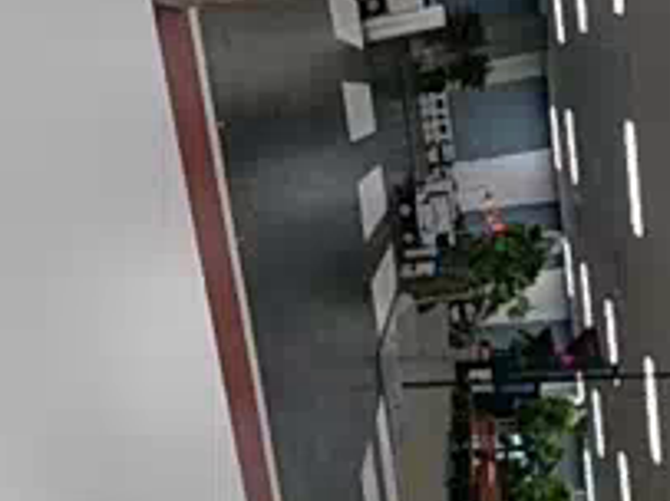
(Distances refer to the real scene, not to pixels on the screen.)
The segment joining the point at (57, 37) and the point at (219, 97) has a length of 2.9 m.
In this image, the depth of the point at (54, 499) is roughly 0.3 m.
Of the point at (341, 258) and the point at (57, 37), the camera is closer to the point at (57, 37).
Comparing the point at (628, 166) with the point at (219, 97), the nearer to the camera is the point at (219, 97).
The estimated distance from the point at (533, 159) to the point at (344, 341) is 7.7 m.
As far as I can tell, the point at (344, 341) is 5.4 m from the camera.
